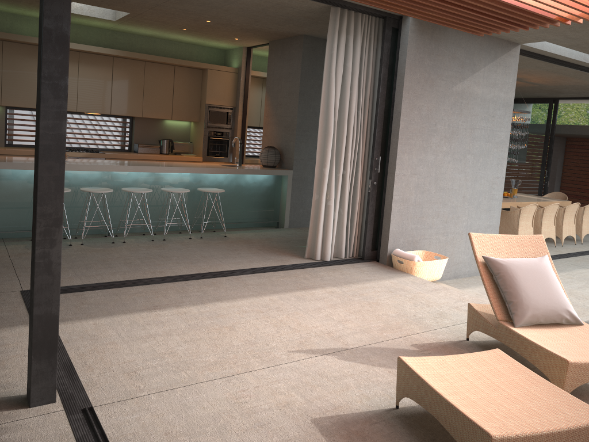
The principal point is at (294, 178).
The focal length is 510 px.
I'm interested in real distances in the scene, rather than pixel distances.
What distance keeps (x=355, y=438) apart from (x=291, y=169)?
5501 mm

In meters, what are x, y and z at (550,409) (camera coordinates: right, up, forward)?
(1.23, -1.11, 2.44)

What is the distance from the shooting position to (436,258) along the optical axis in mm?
6624

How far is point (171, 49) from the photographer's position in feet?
30.3

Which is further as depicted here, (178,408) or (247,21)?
(247,21)

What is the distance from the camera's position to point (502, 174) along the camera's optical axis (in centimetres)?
721

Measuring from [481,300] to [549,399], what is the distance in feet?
8.32

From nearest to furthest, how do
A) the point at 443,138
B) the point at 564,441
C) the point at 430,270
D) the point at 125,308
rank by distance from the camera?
1. the point at 564,441
2. the point at 125,308
3. the point at 430,270
4. the point at 443,138

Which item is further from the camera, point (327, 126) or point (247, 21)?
point (247, 21)

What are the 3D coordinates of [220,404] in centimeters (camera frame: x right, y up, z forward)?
(-40, -123, 276)

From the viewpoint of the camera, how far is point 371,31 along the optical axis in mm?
6086

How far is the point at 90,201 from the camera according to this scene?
6360 mm

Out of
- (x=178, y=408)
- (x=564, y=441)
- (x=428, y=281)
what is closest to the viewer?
(x=564, y=441)

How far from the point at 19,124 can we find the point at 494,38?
7.28 metres

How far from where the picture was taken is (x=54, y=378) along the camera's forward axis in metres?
2.61

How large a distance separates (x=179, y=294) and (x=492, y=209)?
185 inches

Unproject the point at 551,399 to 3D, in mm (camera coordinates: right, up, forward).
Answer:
(1290, -1106, 2546)

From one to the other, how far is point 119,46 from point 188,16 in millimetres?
2290

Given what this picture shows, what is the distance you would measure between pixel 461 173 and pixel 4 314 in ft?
17.5

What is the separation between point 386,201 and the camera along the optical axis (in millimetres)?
6128

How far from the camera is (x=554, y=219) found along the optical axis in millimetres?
9911

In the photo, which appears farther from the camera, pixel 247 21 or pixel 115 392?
pixel 247 21

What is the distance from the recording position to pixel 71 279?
4589mm
